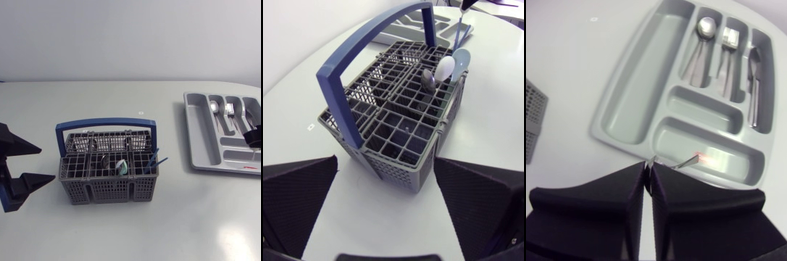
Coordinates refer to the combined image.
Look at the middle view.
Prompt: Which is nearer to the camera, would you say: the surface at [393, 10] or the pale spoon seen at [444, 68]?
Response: The surface at [393, 10].

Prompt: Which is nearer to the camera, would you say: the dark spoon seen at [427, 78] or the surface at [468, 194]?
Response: The surface at [468, 194].

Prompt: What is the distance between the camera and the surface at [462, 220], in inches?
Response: Approximately 2.6 in.

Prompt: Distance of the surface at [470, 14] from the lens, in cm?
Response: Approximately 65.1 cm.

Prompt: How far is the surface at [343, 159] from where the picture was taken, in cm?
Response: Approximately 30.1 cm.

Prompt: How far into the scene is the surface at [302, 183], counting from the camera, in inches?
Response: Approximately 2.5 in.

